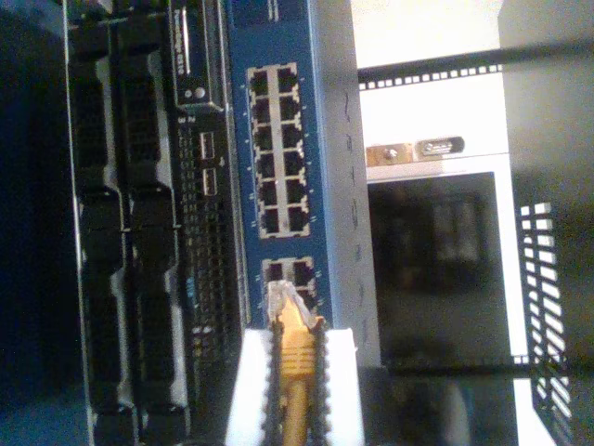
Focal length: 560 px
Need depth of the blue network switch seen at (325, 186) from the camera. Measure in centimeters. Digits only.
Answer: 28.7
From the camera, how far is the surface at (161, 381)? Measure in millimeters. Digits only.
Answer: 282
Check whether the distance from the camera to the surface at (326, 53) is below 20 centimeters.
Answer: No
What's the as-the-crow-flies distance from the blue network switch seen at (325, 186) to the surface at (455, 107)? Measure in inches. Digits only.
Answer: 18.4
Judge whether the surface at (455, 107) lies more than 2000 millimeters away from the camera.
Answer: No
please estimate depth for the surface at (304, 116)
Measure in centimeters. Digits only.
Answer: 28.6
